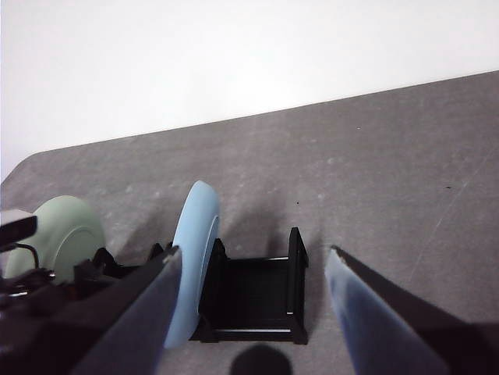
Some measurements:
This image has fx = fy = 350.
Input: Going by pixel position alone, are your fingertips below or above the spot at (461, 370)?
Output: above
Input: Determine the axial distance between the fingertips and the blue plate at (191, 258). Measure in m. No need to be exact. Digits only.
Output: 0.18
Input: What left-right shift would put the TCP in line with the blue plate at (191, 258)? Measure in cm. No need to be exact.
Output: left by 6
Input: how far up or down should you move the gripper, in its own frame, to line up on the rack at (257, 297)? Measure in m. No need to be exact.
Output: down by 0.24
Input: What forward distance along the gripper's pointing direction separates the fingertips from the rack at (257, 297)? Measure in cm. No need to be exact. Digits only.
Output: 28
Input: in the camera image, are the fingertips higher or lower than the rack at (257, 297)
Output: higher
